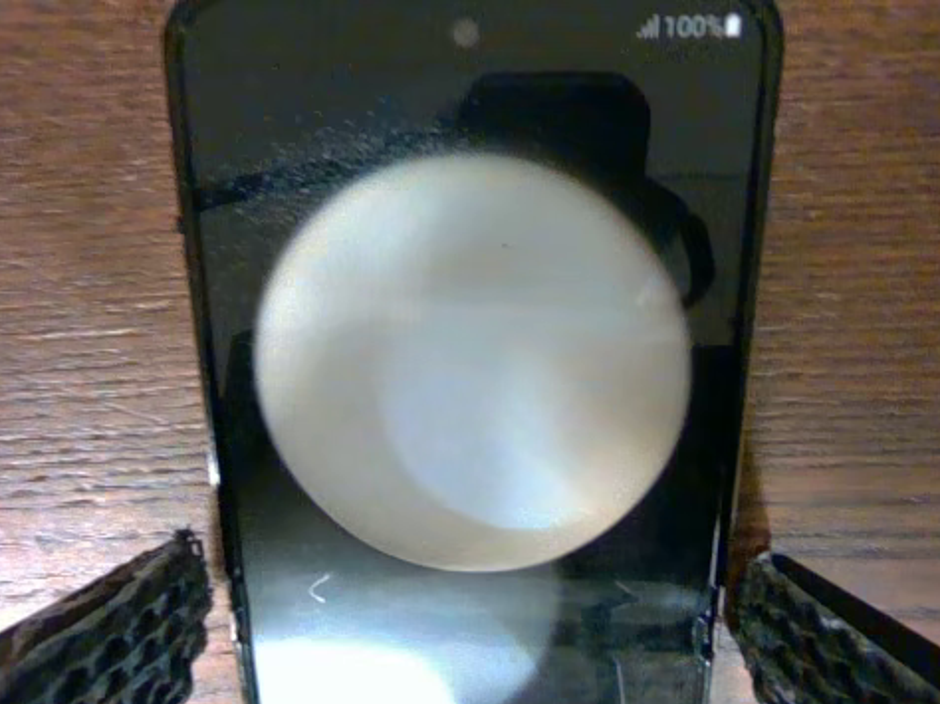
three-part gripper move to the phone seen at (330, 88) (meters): left: 0.019, up: 0.067 and forward: 0.017
